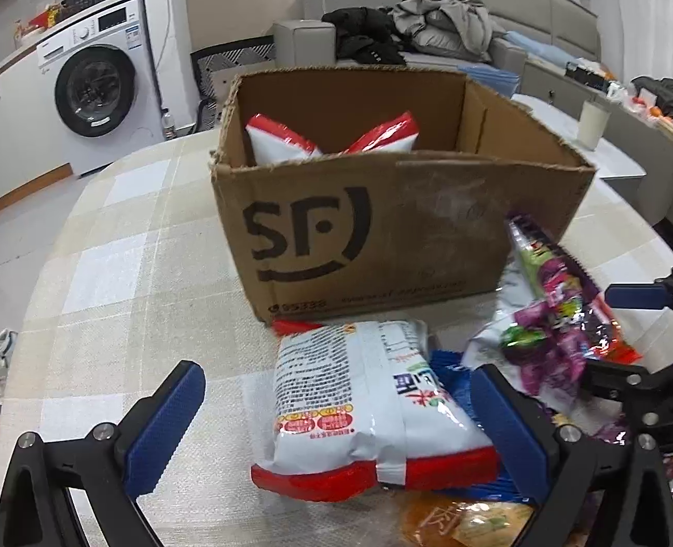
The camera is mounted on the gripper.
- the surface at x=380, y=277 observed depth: 20.5 centimeters
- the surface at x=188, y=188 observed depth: 37.5 centimeters
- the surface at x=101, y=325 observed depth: 23.4 centimeters
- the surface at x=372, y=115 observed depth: 29.5 centimeters
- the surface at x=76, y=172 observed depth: 170.4 centimeters
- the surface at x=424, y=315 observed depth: 23.3 centimeters
